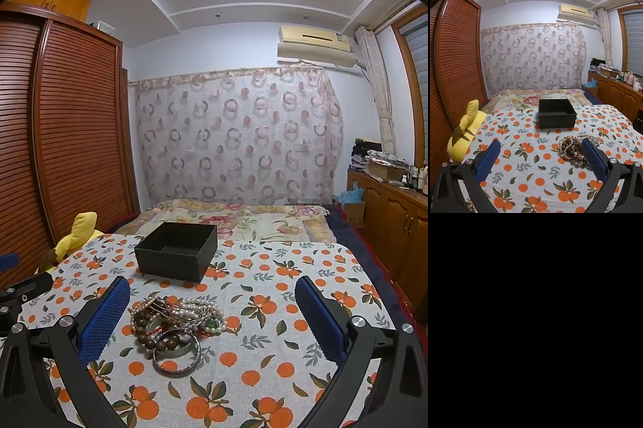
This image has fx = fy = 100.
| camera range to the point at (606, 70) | 1.45 meters |
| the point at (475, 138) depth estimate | 0.30 meters |
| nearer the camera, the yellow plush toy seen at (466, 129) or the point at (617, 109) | the yellow plush toy seen at (466, 129) |
